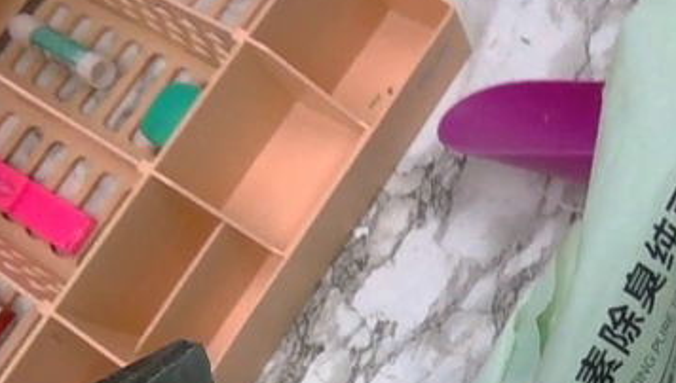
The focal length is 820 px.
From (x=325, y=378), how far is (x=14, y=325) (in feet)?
0.658

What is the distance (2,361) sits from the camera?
514 millimetres

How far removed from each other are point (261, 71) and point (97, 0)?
19.6 centimetres

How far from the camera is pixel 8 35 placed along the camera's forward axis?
0.620 m

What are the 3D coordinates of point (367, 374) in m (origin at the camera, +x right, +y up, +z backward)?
(0.016, -0.097, -0.433)

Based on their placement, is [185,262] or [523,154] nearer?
[523,154]

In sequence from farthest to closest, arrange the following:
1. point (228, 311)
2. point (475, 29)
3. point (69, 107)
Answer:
1. point (69, 107)
2. point (475, 29)
3. point (228, 311)

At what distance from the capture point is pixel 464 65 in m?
0.481

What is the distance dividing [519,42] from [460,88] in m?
0.043

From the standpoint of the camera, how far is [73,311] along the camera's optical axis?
1.364 feet

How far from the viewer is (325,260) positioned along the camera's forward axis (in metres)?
0.458

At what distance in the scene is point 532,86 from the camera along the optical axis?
41.9 cm

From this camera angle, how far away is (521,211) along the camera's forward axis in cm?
43.4

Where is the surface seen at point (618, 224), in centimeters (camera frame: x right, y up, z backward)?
(7.4, -0.9, -20.9)

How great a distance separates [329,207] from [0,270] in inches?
6.46

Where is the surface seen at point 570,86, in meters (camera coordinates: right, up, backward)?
(0.120, 0.055, -0.416)

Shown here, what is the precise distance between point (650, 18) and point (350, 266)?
0.256m

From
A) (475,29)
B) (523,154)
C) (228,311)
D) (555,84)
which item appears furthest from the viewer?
(475,29)

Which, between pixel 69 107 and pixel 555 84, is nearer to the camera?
pixel 555 84

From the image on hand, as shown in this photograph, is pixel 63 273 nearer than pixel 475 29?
No

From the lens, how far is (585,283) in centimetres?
20.5

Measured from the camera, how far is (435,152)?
46.6 cm

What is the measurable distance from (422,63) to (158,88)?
0.184 metres
